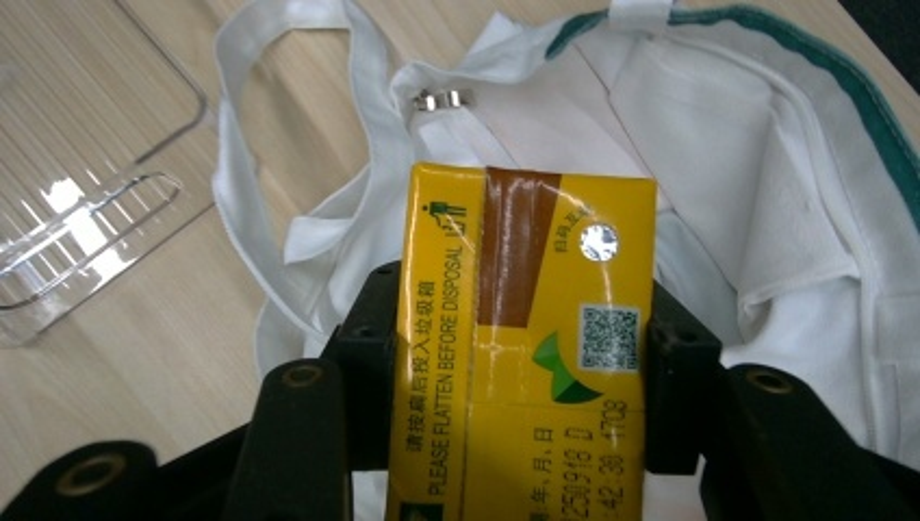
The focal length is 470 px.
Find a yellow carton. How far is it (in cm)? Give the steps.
Location: (526, 298)
Edges: (401, 341), (641, 355)
Size in pixels = √((641 − 401)² + (355 − 341)²) = 240 px
Physical size ≈ 3.9 cm
Distance = focal length × physical size / size in pixels = 470 × 3.9 / 240 = 7.6 cm
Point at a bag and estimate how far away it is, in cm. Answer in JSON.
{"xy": [704, 100], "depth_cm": 21.5}
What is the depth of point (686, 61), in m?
0.21
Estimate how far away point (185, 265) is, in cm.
24.9
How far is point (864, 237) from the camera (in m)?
0.18
